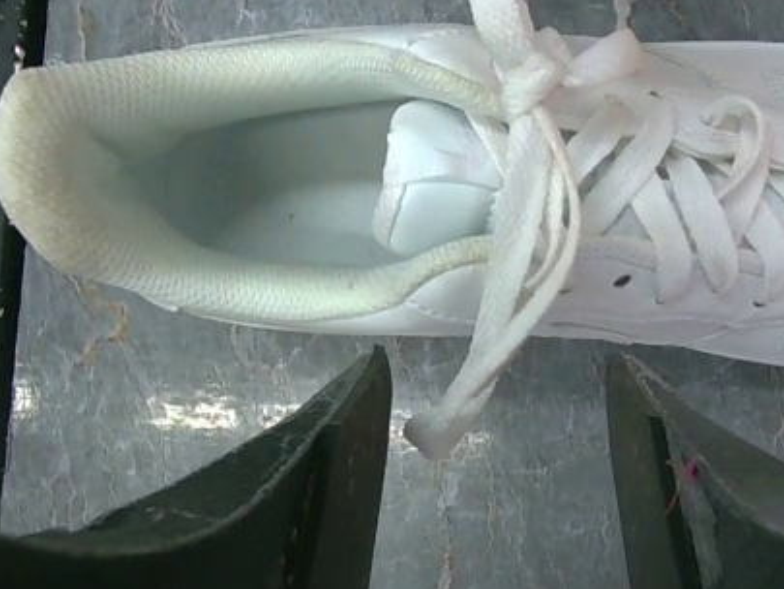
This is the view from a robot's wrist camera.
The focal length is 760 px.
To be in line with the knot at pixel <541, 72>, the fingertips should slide 9 mm right.
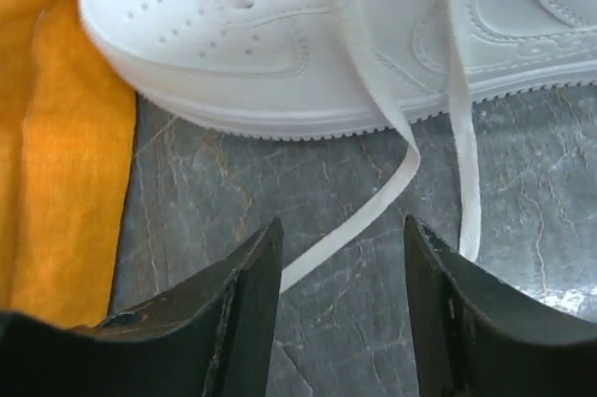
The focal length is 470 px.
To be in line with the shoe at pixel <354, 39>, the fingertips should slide 4 mm right.
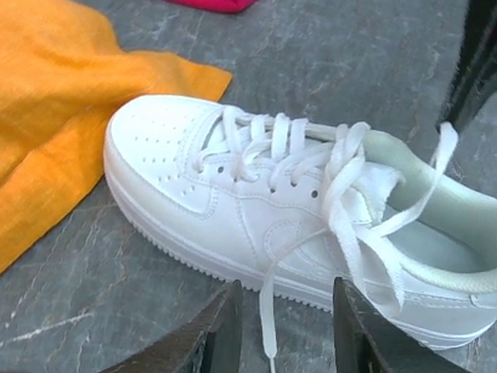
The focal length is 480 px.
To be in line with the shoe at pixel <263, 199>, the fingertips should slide 14 mm left.
